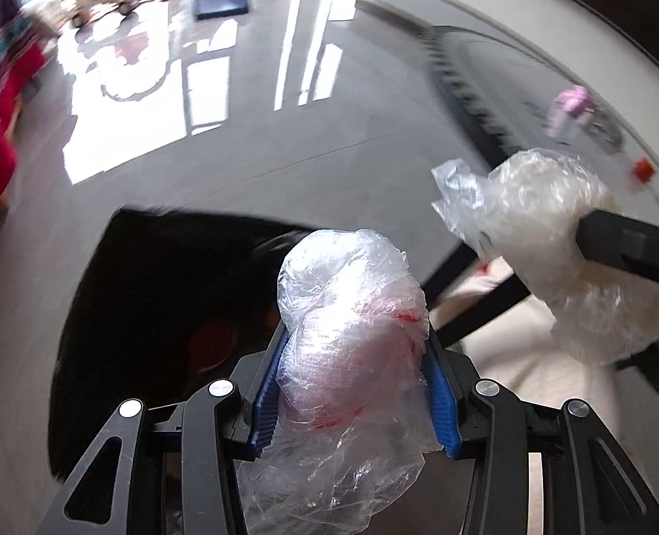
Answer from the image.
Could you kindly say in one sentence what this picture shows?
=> The picture shows a gripper's view of a crumpled plastic bag held beside an open black container, with another gripper holding a second plastic bag on the right.
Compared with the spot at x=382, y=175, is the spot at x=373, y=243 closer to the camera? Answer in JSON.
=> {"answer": true}
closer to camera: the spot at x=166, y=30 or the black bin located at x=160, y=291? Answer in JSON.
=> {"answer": "black bin located at x=160, y=291"}
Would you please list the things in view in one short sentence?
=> In view are two crumpled plastic bags, black grippers, an open black container, a grey floor and part of a round table with small items on it.
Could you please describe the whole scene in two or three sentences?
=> A black gripper with blue pads holds a crumpled, clear plastic bag with red markings next to an open black container on a shiny grey floor. On the right, another black gripper holds a second crumpled, whitish plastic bag near a round table with a few small items on it. Bright light reflects off the floor at the top left.
